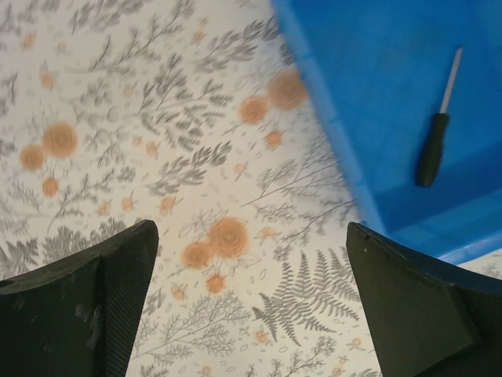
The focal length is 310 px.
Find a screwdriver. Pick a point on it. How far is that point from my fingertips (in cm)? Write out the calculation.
Where the fingertips would meet: pixel (250, 228), depth: about 14.9 cm
Screwdriver: pixel (431, 153), depth: about 30.2 cm
Forward = object depth - fingertip depth = 30.2 - 14.9 = 15.3 cm
Right of the fingertips: about 18.1 cm
Down from the fingertips: about -5.4 cm
Straight-line distance = sqrt(forward^2 + right^2 + down^2) = sqrt(15.3^2 + 18.1^2 + (-5.4)^2) = 24.3 cm
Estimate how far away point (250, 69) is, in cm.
32.6
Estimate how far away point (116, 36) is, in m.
0.33
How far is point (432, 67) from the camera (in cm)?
30.8
